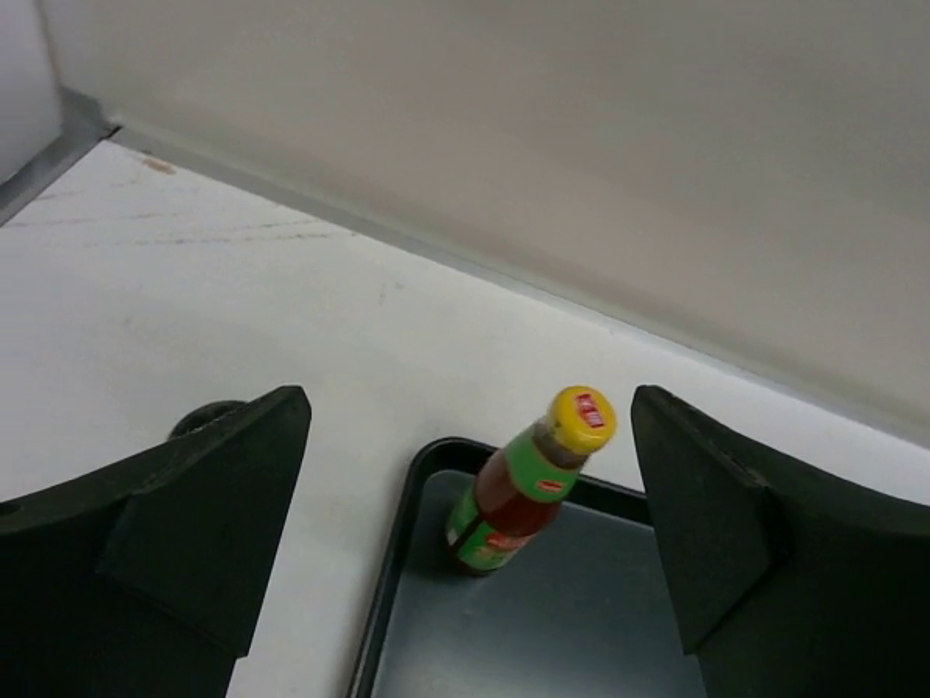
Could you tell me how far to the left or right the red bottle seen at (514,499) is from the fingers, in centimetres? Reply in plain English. Measured left/right from the fingertips, the red bottle seen at (514,499) sits 2.0 centimetres right.
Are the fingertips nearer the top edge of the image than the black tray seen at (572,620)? Yes.
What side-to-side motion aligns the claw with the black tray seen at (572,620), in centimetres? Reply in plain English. Taken left-right from the claw, the black tray seen at (572,620) is located 6.5 centimetres right.
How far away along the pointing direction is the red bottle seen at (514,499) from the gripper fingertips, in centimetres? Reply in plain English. The remaining forward travel before the fingers are even with the red bottle seen at (514,499) is 6.0 centimetres.
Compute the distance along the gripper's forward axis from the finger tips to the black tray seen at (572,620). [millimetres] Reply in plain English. The forward offset of the black tray seen at (572,620) from the gripper's fingertips along the tool axis is 31 millimetres.
